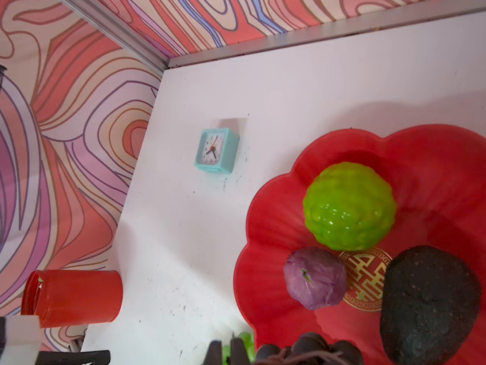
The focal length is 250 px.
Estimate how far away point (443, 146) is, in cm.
19.3
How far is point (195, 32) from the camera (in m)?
0.475
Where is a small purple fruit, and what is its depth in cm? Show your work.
Position in the image: (314, 277)
Opposite edges: (286, 283), (346, 271)
Size in the image = sqrt((346 - 286)^2 + (283 - 271)^2) = 61 px
True size: about 5.7 cm
Distance from the camera = focal length * true size / size in the image = 250 * 5.7 / 61 = 23.4 cm
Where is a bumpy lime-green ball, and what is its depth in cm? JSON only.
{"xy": [349, 207], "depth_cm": 20.6}
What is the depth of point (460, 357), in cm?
18.5
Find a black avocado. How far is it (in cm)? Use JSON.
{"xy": [429, 309], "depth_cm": 17.2}
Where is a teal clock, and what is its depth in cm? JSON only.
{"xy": [217, 150], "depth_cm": 39.0}
